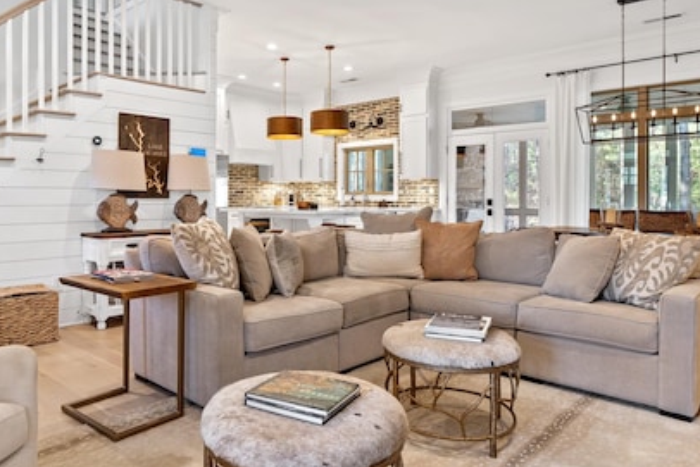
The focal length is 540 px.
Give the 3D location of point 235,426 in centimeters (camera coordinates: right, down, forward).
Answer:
(-34, 56, 158)

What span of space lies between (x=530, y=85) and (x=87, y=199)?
566 cm

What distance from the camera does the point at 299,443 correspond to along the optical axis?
4.90ft

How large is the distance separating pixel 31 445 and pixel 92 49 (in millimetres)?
5196

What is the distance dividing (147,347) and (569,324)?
95.4 inches

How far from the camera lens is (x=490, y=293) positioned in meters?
3.57

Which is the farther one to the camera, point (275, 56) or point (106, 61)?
point (275, 56)

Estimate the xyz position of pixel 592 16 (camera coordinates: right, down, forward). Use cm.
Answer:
(250, -227, 566)

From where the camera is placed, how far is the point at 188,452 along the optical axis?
2372 mm

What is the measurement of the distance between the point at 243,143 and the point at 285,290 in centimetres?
624

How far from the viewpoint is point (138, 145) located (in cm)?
481

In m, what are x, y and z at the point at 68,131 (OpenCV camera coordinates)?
(-2.42, -0.87, 4.41)

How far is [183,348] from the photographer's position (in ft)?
9.09

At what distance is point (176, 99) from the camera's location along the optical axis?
5.10m

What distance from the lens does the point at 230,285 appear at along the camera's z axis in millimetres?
2999

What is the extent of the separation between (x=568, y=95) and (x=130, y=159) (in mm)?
5282

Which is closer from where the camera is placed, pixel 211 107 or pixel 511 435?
pixel 511 435

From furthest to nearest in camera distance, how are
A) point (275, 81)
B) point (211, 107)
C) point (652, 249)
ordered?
1. point (275, 81)
2. point (211, 107)
3. point (652, 249)

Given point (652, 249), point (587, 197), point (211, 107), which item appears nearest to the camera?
point (652, 249)

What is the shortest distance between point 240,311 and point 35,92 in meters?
4.19

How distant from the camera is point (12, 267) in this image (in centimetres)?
417

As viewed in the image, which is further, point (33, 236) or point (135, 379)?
point (33, 236)

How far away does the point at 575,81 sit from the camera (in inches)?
267
